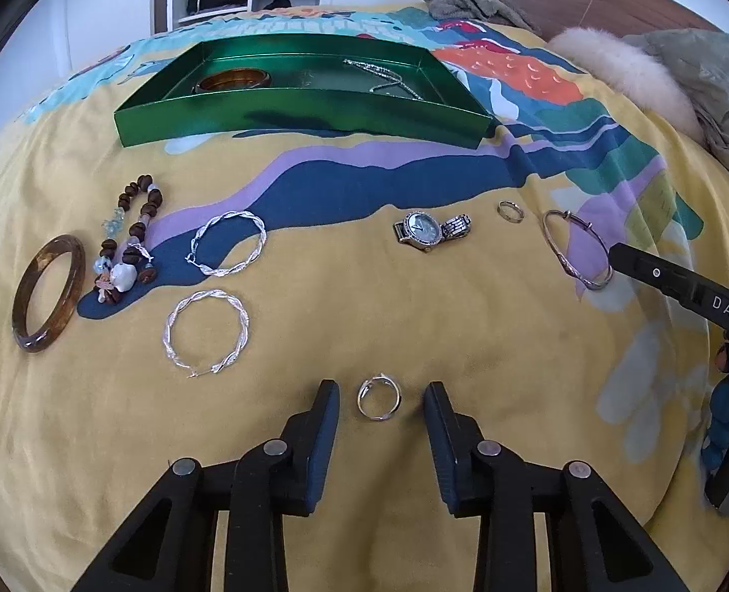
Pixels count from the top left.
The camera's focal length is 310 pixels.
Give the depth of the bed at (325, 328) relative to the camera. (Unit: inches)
5.0 in

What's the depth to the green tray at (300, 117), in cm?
19.3 cm

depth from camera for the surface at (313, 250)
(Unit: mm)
145 mm

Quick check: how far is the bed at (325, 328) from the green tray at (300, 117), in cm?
16.0 cm

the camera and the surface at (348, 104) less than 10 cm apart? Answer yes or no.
no

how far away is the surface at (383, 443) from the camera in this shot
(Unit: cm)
10.5 cm

